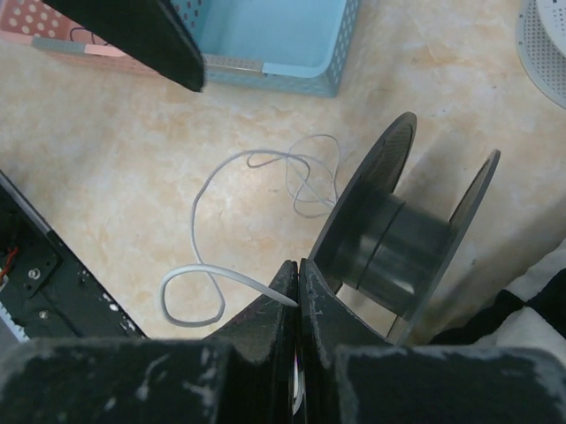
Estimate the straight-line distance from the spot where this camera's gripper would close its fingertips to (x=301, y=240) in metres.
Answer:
0.27

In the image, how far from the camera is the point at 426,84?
40.0 cm

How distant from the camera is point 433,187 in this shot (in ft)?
1.26

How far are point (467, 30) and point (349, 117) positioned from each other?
0.15 metres

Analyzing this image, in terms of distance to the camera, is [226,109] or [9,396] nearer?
[9,396]

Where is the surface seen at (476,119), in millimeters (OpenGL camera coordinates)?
(199, 95, -379)

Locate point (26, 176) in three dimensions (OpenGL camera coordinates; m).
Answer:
(-0.356, 0.050, -0.556)

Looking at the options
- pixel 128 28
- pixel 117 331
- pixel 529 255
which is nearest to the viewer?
pixel 128 28

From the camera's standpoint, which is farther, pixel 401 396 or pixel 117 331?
pixel 117 331

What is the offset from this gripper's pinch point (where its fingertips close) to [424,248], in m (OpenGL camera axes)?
(0.089, -0.003, -0.105)

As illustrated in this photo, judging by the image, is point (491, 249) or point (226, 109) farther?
point (226, 109)

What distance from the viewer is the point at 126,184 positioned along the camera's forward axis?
50.1 cm

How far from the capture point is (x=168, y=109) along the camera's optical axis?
0.50 meters

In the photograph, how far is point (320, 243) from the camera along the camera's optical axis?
21.1 centimetres

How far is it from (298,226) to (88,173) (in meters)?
0.30

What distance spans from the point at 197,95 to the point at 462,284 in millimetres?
378

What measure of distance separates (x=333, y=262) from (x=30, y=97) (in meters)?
0.54

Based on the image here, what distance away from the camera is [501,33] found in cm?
38.3

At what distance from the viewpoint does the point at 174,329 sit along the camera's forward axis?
0.45 m

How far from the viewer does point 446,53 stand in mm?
398

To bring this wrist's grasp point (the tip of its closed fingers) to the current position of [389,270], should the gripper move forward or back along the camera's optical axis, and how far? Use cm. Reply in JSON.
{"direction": "forward", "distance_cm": 10.9}

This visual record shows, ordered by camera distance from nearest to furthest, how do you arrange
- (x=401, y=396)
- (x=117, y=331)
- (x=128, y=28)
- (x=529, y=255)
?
1. (x=401, y=396)
2. (x=128, y=28)
3. (x=529, y=255)
4. (x=117, y=331)

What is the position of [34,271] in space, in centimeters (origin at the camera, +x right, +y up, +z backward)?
(-32.2, -7.8, -51.5)

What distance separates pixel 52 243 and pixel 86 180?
94 mm

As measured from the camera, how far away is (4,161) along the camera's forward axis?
572 millimetres

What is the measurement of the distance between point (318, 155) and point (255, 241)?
0.394 ft

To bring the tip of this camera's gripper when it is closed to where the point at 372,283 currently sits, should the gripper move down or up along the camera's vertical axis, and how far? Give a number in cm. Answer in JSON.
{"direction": "down", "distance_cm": 2.9}
